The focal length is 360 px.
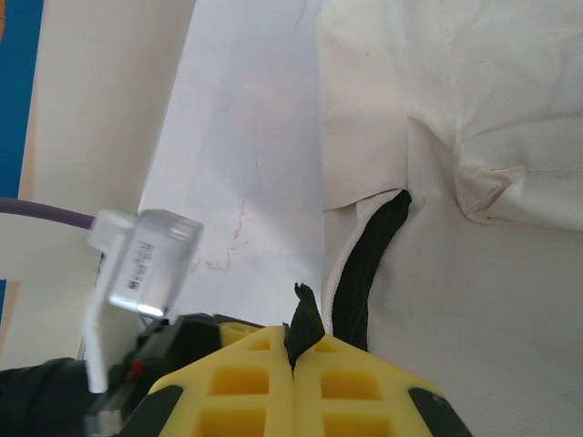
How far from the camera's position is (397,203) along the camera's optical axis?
0.770ft

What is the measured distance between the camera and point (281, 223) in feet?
1.04

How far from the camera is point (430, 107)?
0.753 ft

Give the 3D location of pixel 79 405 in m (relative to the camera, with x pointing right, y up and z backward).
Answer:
(-0.087, -0.079, -0.148)

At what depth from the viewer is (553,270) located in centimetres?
18.4

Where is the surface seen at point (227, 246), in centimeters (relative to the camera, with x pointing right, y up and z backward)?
(-6.3, -3.0, -36.8)

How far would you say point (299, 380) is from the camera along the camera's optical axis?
6.5 centimetres

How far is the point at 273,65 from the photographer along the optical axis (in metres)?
0.33

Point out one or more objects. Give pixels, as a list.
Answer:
- black zipper (369, 264)

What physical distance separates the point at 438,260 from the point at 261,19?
273 mm

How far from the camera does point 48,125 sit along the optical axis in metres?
0.44

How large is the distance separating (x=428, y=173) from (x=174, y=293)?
17.0 cm

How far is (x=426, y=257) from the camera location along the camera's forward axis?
0.751ft

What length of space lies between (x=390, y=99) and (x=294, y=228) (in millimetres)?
127

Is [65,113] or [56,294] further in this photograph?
[56,294]

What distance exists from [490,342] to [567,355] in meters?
0.04

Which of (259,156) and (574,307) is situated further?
(259,156)

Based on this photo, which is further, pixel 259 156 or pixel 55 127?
pixel 55 127
